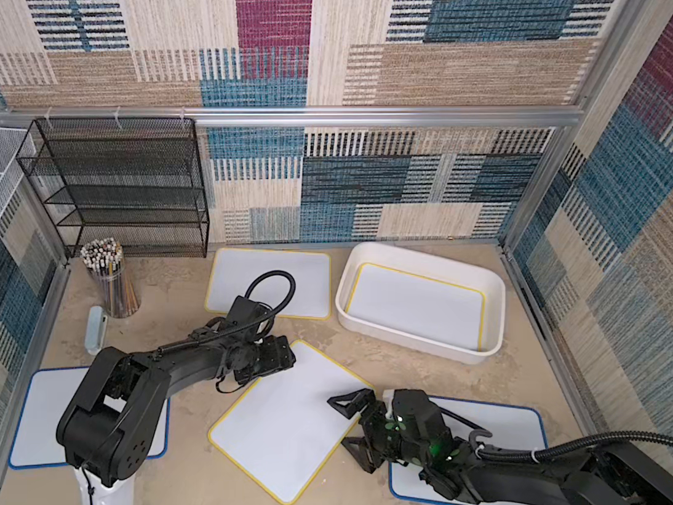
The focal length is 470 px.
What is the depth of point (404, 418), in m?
0.698
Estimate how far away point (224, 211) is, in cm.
118.8
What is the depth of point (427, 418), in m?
0.679
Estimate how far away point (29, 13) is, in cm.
81.4
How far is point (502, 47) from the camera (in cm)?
88.0
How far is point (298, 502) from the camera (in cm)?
83.2
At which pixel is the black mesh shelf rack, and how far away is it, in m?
(135, 181), 1.115 m
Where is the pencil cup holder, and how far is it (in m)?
(103, 257), 0.959 m
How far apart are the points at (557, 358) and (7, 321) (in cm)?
123.7
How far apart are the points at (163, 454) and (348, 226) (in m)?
0.722
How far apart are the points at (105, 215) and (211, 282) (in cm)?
32.0
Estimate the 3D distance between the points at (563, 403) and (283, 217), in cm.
75.0
